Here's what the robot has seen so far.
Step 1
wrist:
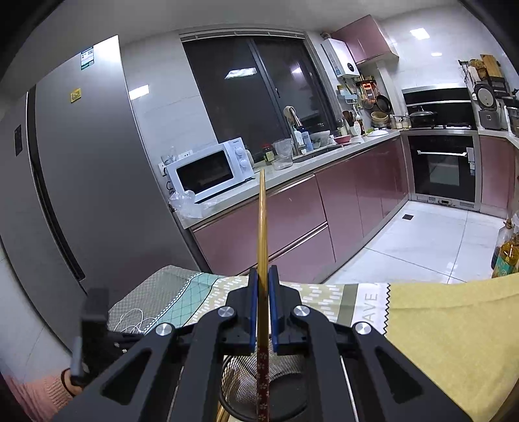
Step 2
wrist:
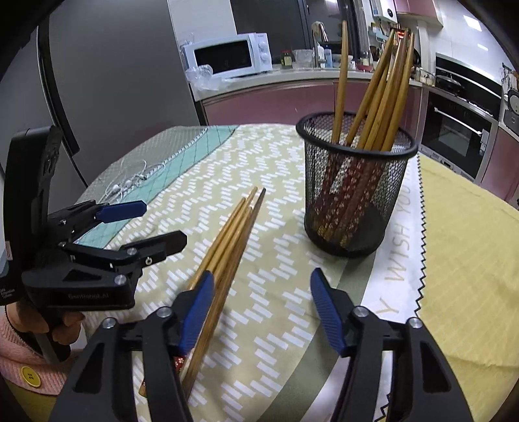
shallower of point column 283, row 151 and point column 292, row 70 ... Point column 283, row 151
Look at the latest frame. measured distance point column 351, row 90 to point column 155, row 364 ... 1366 millimeters
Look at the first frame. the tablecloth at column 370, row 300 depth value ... 246 millimeters
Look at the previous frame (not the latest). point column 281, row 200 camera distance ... 1008 millimeters
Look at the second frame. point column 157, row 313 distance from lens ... 72 millimeters
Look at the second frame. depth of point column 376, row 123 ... 125 millimeters
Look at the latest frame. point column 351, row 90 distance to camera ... 922 millimeters
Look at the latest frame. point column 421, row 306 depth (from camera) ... 110 millimeters
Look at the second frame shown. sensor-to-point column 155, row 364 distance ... 47 millimeters
